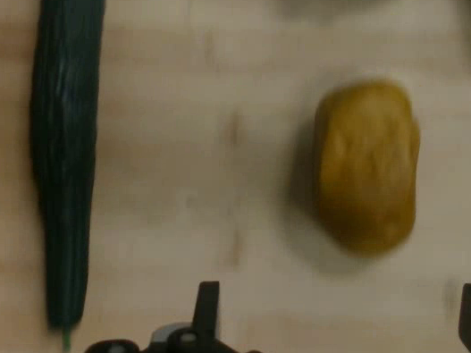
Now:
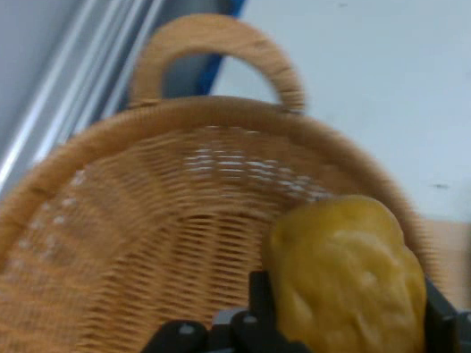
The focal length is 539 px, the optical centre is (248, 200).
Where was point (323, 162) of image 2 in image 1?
out of view
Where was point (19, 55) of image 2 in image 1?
out of view
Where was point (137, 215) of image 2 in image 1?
out of view
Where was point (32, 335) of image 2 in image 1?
out of view
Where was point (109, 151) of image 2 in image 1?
out of view
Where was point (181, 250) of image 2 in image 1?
out of view
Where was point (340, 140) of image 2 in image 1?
out of view
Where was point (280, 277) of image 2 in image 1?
moved
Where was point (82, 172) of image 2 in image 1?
out of view
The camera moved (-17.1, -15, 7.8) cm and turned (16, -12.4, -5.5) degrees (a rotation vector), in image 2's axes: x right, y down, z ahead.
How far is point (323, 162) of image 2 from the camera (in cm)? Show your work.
In image 1: out of view, so can't triangulate
Depth by eye: about 31.5 cm
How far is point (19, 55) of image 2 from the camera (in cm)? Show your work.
In image 1: out of view, so can't triangulate
Depth by eye: about 49.5 cm
